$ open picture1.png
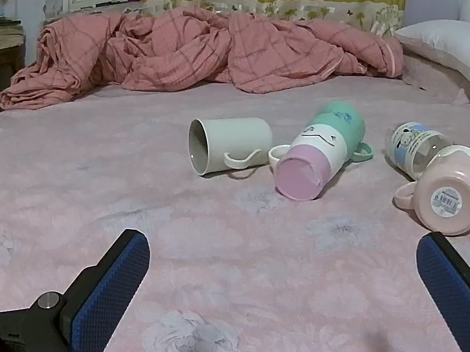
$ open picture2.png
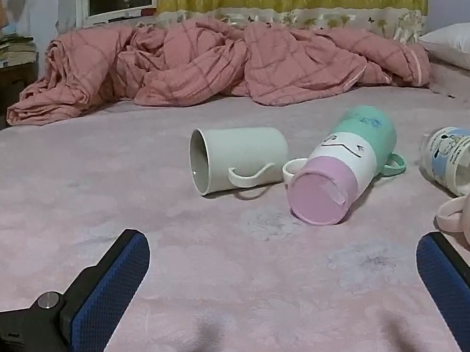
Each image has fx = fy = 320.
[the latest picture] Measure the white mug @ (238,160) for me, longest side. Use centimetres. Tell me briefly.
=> Looks like 13.0 centimeters.
